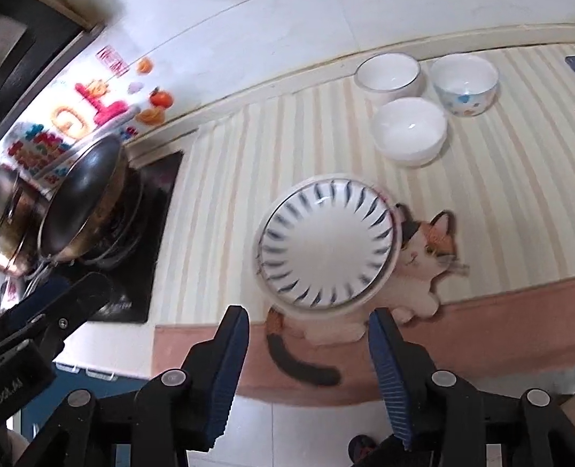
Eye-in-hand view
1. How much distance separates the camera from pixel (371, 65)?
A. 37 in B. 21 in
B
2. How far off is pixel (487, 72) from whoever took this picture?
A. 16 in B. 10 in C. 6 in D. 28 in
A
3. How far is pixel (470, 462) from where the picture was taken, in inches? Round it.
2 in
